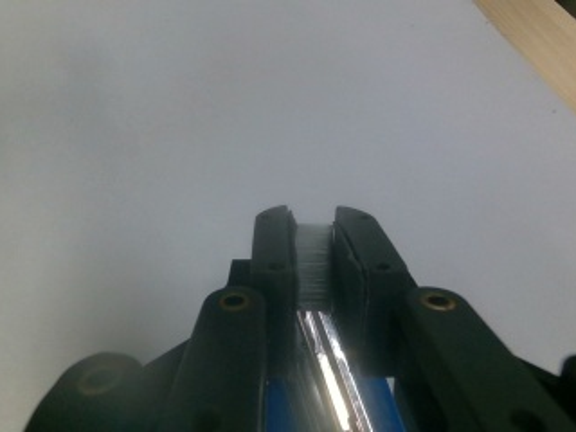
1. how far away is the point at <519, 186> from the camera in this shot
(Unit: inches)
9 in
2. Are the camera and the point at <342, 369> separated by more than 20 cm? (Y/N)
N
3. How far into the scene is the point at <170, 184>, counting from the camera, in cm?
21 cm
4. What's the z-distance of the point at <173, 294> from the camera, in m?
0.18 m
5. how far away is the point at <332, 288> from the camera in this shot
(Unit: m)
0.10 m
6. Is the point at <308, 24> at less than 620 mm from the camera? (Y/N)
Y
